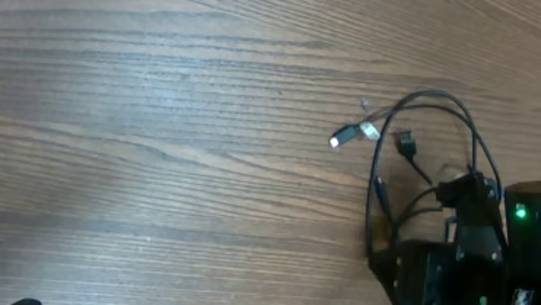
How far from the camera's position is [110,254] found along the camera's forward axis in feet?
1.311

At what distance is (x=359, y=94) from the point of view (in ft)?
1.561

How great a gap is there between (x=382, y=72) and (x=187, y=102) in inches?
8.02

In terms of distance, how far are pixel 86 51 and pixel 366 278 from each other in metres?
0.348

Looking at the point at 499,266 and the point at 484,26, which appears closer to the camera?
the point at 499,266

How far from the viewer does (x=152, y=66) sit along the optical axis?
399mm

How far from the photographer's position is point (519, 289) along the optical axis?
13.00 inches

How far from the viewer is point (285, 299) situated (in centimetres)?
46.5

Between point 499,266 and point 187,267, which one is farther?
point 187,267

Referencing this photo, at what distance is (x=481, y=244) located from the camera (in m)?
0.395

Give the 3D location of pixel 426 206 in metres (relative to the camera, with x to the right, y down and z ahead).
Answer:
(0.174, 0.060, 0.521)

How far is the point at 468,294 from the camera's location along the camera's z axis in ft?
1.230

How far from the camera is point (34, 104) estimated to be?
36.9cm

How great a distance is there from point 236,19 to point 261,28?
0.079ft

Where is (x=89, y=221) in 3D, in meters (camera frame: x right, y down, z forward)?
(-0.148, 0.056, 0.391)

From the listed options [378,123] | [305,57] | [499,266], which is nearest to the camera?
[499,266]

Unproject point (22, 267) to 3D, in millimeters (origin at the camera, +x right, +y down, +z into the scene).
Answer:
(-195, 91, 376)

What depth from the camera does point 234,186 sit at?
435 millimetres

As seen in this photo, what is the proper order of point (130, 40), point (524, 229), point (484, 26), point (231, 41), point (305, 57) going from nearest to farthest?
point (524, 229) → point (130, 40) → point (231, 41) → point (305, 57) → point (484, 26)

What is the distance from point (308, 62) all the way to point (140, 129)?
167 mm

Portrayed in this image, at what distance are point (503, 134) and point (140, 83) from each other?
41.9 cm

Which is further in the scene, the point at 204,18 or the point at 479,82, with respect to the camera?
the point at 479,82

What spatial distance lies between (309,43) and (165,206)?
0.660ft
